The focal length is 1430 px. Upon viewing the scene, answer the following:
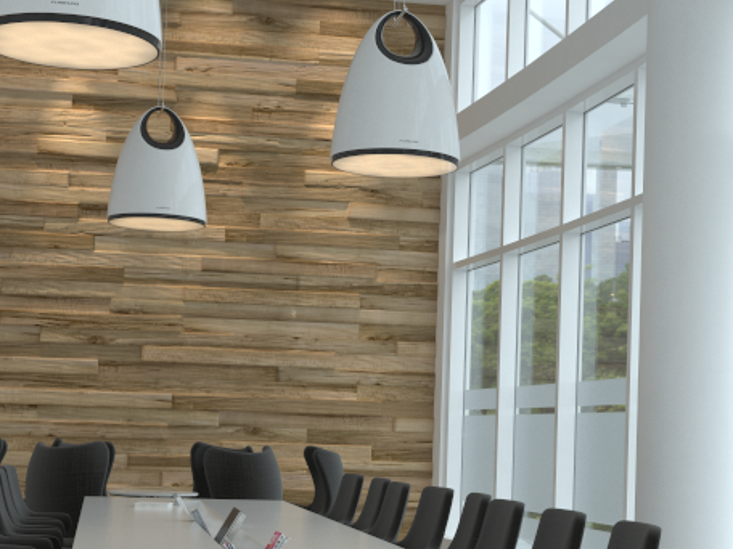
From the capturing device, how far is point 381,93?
30.9 feet

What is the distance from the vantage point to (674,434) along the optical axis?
8.60m

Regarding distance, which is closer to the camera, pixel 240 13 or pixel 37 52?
pixel 37 52

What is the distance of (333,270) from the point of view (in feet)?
52.0

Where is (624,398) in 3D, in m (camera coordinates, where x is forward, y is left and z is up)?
(11.57, -2.10, -1.02)

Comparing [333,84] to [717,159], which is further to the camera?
[333,84]

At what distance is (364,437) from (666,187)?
24.7ft

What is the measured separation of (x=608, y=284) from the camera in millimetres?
12086

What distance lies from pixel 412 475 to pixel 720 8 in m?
8.07

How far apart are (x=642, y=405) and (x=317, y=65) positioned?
8.22 metres

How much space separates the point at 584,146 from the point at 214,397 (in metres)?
5.12

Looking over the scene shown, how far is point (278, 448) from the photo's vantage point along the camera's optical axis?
1558cm

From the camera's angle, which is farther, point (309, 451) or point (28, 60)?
point (309, 451)

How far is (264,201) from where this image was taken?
15.9 meters

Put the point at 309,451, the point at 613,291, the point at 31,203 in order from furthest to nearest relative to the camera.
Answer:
the point at 31,203 > the point at 309,451 > the point at 613,291

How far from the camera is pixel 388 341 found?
15.9 m

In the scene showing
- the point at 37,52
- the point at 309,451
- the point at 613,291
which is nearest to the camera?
the point at 37,52

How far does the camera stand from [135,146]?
41.3 feet

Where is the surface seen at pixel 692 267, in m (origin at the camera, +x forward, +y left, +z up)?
(8.69, -1.98, 0.04)

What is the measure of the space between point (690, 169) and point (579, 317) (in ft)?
13.3

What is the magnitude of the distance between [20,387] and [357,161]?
702 cm

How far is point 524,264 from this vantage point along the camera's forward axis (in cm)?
1415

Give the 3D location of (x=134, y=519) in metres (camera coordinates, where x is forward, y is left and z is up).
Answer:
(8.06, 1.33, -1.40)
